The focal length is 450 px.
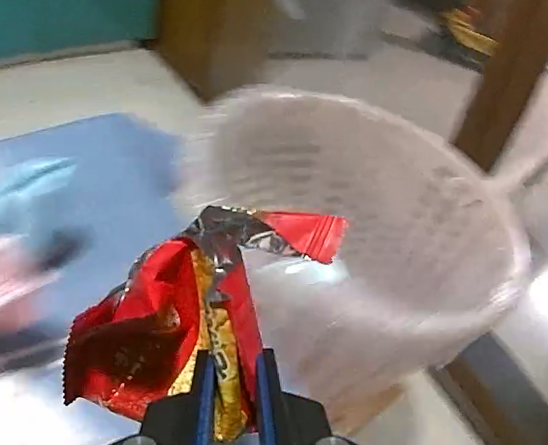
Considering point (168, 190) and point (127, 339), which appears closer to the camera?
point (127, 339)

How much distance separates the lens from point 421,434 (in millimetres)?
692

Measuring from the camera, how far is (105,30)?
1.431 m

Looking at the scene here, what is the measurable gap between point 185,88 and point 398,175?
1.116 metres

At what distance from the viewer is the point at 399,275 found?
1.534 feet

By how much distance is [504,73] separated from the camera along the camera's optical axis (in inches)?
21.97

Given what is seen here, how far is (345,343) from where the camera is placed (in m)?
0.274

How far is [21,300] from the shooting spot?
191 millimetres

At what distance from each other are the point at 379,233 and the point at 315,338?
23.0 cm

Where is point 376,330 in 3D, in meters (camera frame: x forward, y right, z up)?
(0.250, 0.060, -0.062)

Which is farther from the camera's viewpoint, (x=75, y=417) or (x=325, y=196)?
(x=325, y=196)

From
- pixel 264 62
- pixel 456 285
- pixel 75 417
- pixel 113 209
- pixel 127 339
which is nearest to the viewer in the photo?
pixel 127 339

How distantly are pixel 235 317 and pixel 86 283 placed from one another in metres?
0.185

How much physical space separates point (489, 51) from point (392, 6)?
213 mm

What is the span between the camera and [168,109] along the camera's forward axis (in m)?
1.296

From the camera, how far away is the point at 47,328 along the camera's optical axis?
23.8 centimetres

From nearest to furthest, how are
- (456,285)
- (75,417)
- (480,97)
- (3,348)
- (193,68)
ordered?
(75,417) → (3,348) → (456,285) → (480,97) → (193,68)

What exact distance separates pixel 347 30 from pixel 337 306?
718mm

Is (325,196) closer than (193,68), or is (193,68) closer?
(325,196)

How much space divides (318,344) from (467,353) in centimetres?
65.2

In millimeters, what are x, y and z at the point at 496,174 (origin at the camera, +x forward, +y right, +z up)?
(638, 349, 78)

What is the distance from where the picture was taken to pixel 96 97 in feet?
4.135

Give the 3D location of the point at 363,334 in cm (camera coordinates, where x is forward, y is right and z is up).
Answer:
(25.6, 5.4, -6.5)
